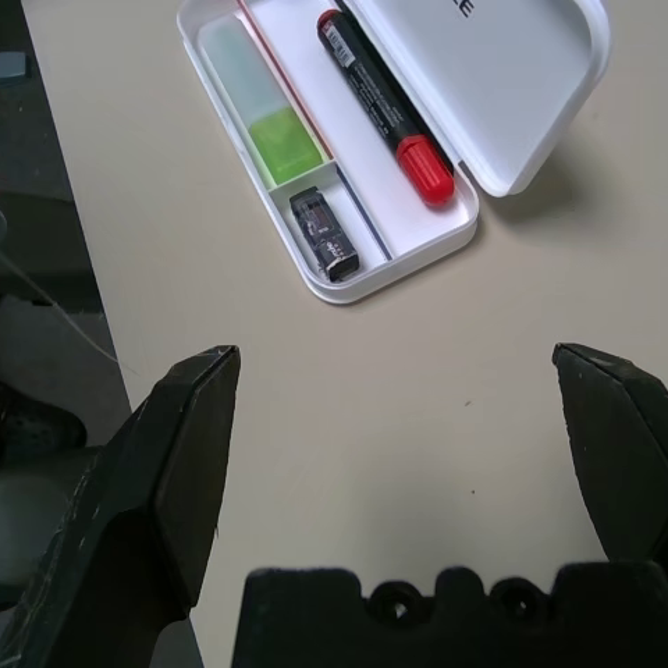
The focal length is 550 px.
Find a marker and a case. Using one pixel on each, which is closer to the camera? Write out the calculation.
Marker: pixel (388, 107), depth ≈ 26.3 cm
Case: pixel (497, 75), depth ≈ 23.0 cm
Comparison: 23.0 < 26.3
Answer: case
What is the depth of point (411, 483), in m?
0.22
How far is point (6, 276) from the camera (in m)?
0.43
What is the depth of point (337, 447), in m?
0.23
